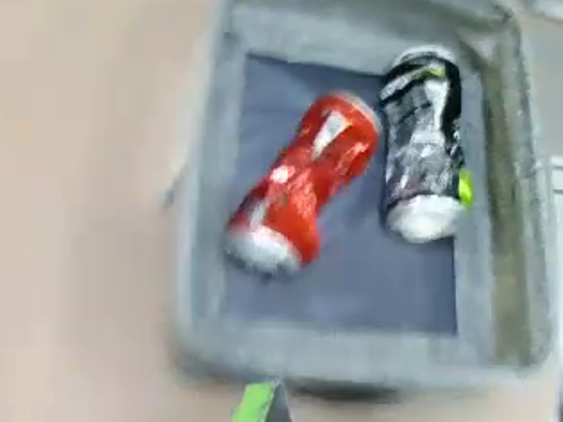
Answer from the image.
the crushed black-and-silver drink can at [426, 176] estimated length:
14.1 cm.
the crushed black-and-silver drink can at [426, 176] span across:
5.0 cm.
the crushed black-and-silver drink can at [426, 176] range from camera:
41.9 cm.
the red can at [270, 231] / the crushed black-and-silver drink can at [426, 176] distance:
10.9 cm.
